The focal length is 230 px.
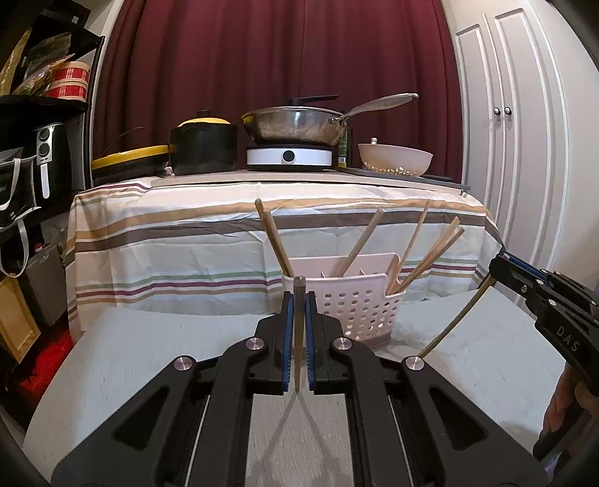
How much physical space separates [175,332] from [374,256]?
37.2 centimetres

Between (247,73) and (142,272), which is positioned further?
(247,73)

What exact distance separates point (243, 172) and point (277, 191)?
6.64 inches

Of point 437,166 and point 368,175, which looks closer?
point 368,175

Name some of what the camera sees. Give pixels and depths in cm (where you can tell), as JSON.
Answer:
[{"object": "chopstick", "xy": [298, 337]}, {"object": "white basket", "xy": [359, 307], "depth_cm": 30.3}, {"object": "table", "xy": [149, 345], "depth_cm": 31.0}]

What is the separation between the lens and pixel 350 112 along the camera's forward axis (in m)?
0.501

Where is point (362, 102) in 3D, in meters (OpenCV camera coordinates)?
(0.284, -0.631, 0.876)

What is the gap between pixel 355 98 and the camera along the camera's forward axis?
866mm

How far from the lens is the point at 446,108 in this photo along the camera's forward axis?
2.451 ft

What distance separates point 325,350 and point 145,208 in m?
0.519

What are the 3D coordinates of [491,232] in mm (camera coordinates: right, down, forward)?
(572, -30, 510)

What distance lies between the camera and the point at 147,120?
0.769 m

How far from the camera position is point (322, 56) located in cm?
76.8

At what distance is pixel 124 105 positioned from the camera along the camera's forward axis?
68.8 centimetres

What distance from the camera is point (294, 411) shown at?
0.233 m

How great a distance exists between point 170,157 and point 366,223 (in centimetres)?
58.8

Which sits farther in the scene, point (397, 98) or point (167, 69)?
point (167, 69)

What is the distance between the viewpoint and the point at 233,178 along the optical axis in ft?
1.712
